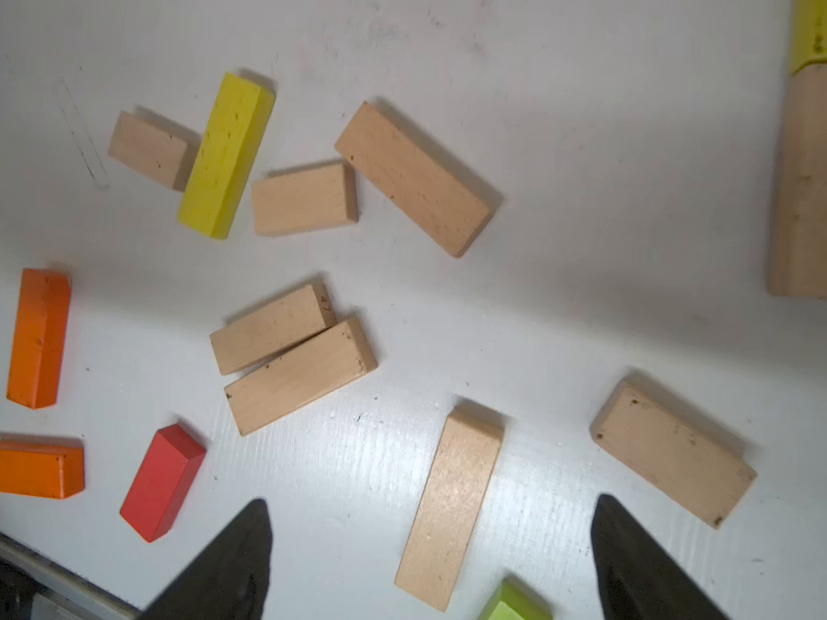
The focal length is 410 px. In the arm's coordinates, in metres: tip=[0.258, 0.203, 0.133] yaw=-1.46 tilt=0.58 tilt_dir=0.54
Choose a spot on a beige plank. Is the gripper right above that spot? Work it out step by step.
Beige plank: pixel (433, 198)
Where the gripper would land: (481, 411)
Error right in the image ≈ -0.023 m
Error up in the image ≈ 0.103 m
Image right, in the arm's axes = (cos(yaw), sin(yaw)) = (cos(-1.46), sin(-1.46)) = (0.111, -0.994)
Image up, in the arm's axes = (-sin(yaw), cos(yaw)) = (0.994, 0.111)
Move = error right * image right + error up * image up = -0.023 * (0.111, -0.994) + 0.103 * (0.994, 0.111) = (0.100, 0.034) m
New position = tip + move = (0.258, 0.203) + (0.100, 0.034) = (0.358, 0.237) m
Distance to move = sqrt(0.100^2 + 0.034^2) = 0.106 m
Lined up (within 0.02 m)? 0.106 >= 0.02, so no
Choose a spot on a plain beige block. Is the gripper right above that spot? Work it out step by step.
Plain beige block: pixel (466, 452)
Where the gripper would land: (481, 411)
Error right in the image ≈ -0.006 m
Error up in the image ≈ -0.017 m
Image right, in the arm's axes = (cos(yaw), sin(yaw)) = (cos(-1.46), sin(-1.46)) = (0.111, -0.994)
Image up, in the arm's axes = (-sin(yaw), cos(yaw)) = (0.994, 0.111)
Move = error right * image right + error up * image up = -0.006 * (0.111, -0.994) + (-0.017) * (0.994, 0.111) = (-0.018, 0.004) m
New position = tip + move = (0.258, 0.203) + (-0.018, 0.004) = (0.240, 0.207) m
Distance to move = sqrt((-0.018)^2 + 0.004^2) = 0.018 m
Lined up (within 0.02 m)? 0.018 < 0.02, so yes
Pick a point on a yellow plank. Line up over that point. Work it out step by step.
Yellow plank: pixel (244, 102)
Where the gripper would land: (481, 411)
Error right in the image ≈ -0.138 m
Error up in the image ≈ 0.164 m
Image right, in the arm's axes = (cos(yaw), sin(yaw)) = (cos(-1.46), sin(-1.46)) = (0.111, -0.994)
Image up, in the arm's axes = (-sin(yaw), cos(yaw)) = (0.994, 0.111)
Move = error right * image right + error up * image up = -0.138 * (0.111, -0.994) + 0.164 * (0.994, 0.111) = (0.148, 0.155) m
New position = tip + move = (0.258, 0.203) + (0.148, 0.155) = (0.406, 0.358) m
Distance to move = sqrt(0.148^2 + 0.155^2) = 0.214 m
Lined up to begin with (within 0.02 m)? 0.214 >= 0.02, so no
